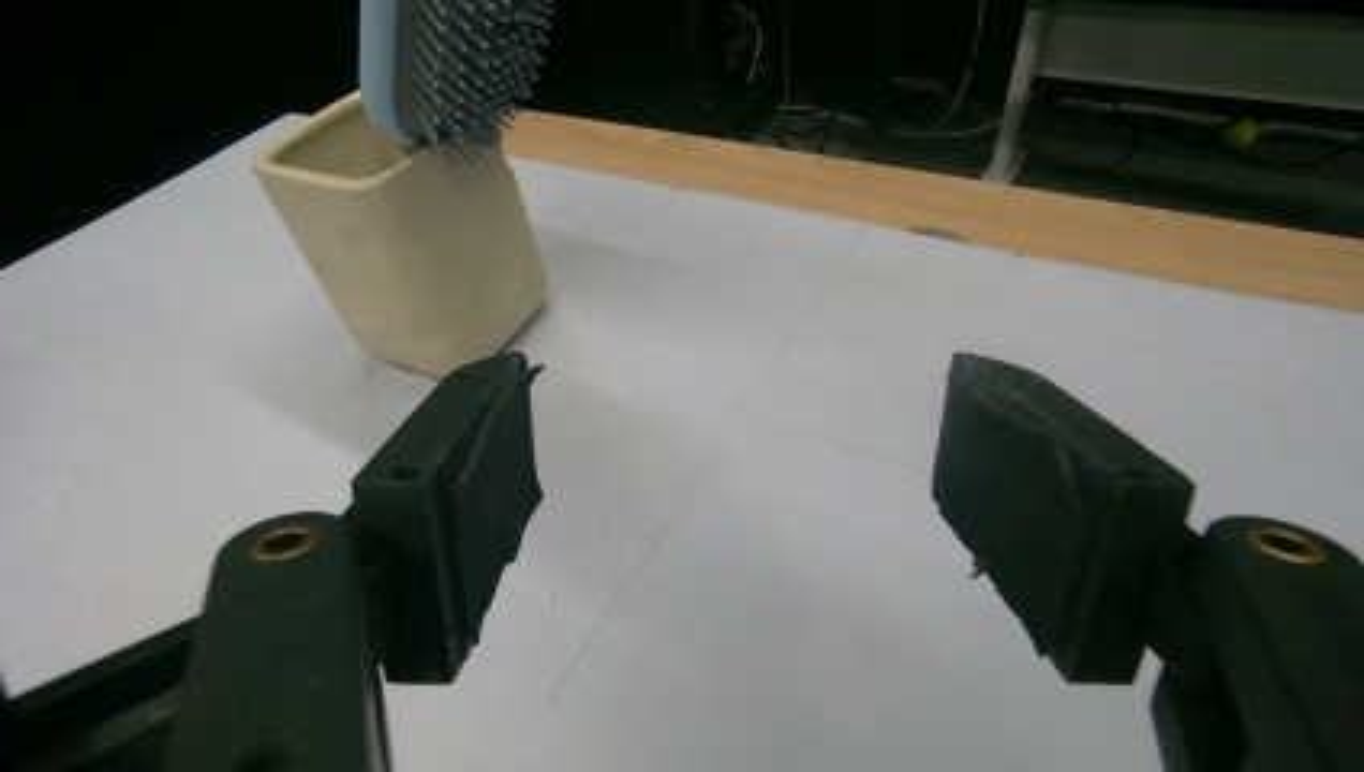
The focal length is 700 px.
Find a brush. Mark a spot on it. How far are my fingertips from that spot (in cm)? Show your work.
Where the fingertips would meet: pixel (736, 426), depth: about 11.2 cm
Brush: pixel (448, 49), depth: about 23.0 cm
Ahead = object depth - fingertip depth = 23.0 - 11.2 = 11.8 cm
Right of the fingertips: about -8.5 cm
Down from the fingertips: about -11.7 cm
Straight-line distance = sqrt(ahead^2 + right^2 + down^2) = sqrt(11.8^2 + (-8.5)^2 + (-11.7)^2) = 18.7 cm
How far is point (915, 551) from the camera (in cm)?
24.2
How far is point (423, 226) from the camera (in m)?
0.273
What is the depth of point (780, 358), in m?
0.317
